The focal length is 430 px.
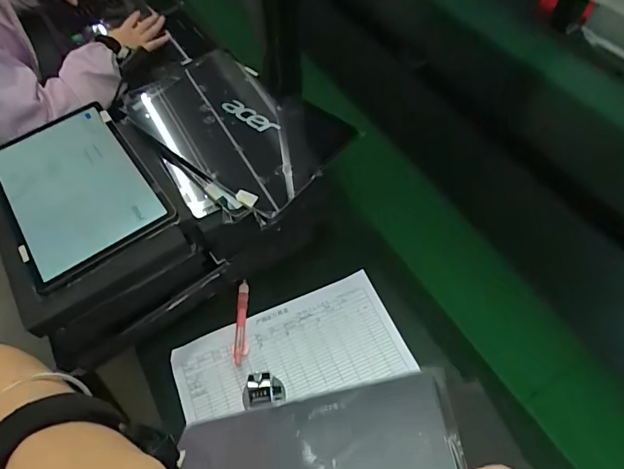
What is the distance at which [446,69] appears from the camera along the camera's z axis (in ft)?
4.134

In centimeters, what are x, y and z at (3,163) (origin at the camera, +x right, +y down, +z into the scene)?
(-41.2, -9.4, 56.4)

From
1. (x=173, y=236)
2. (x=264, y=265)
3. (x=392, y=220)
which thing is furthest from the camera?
(x=392, y=220)

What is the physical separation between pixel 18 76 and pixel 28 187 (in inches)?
13.93

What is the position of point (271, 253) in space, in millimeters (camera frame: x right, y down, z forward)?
(-59, 27, 624)

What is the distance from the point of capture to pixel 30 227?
497mm

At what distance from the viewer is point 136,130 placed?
0.571 meters

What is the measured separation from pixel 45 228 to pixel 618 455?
835 millimetres

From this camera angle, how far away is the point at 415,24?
113.9 cm

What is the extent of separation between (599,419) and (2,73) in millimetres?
1110

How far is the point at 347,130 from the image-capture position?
532mm

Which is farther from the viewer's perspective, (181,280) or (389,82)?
(389,82)

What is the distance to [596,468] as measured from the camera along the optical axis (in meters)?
0.644

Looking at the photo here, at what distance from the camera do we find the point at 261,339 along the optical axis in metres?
0.584

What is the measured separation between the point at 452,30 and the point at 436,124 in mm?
284

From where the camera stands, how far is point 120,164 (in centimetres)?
55.7

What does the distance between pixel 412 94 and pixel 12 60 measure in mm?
984

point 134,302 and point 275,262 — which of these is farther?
point 275,262

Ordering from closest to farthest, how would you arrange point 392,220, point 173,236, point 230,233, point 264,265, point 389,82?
point 173,236 → point 230,233 → point 264,265 → point 392,220 → point 389,82

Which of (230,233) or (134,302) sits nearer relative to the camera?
(134,302)

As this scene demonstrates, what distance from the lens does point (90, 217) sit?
503mm

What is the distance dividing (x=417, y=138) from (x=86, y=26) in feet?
3.322

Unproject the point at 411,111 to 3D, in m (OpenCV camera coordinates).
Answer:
(0.300, -0.369, 1.321)
